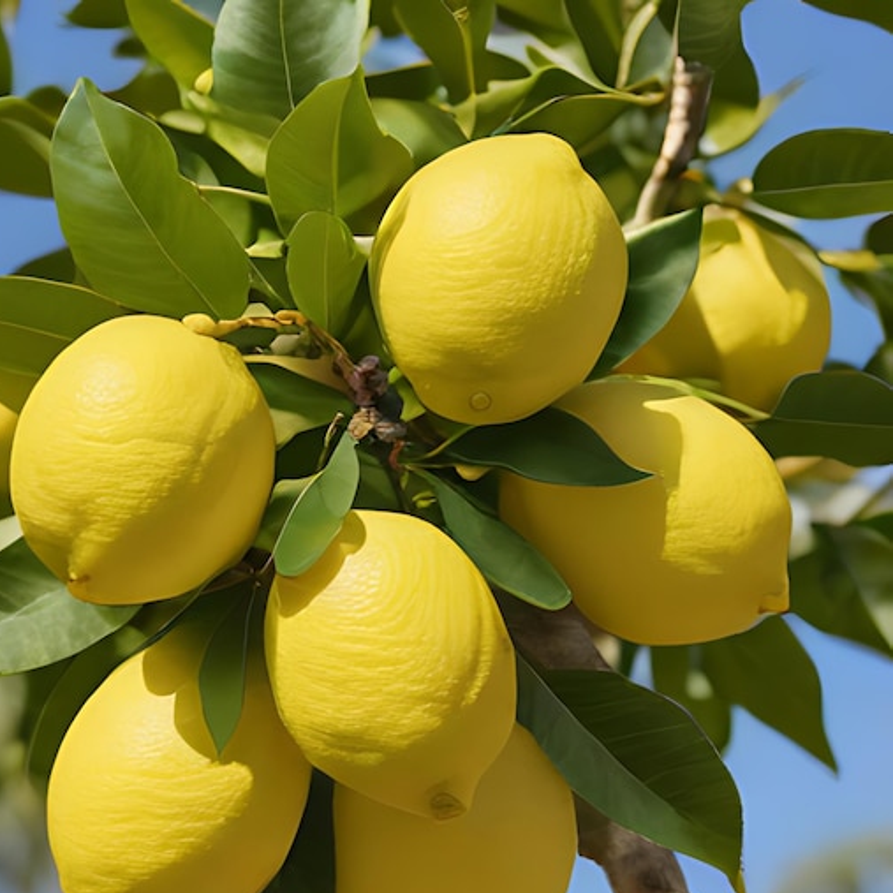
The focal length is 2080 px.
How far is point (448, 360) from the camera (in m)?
0.51
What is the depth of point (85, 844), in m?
0.52
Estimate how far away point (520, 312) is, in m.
0.50
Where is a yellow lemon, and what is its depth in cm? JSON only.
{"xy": [171, 804], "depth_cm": 50.8}
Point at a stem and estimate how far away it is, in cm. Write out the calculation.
Pixel: (677, 138)
Endpoints: (647, 224), (700, 64)
Size in pixels = sqrt((700 - 647)^2 + (224 - 64)^2) = 169 px
Real size ≈ 5.2 cm
Depth = focal length * real size / size in pixels = 2080 * 5.2 / 169 = 64.0 cm
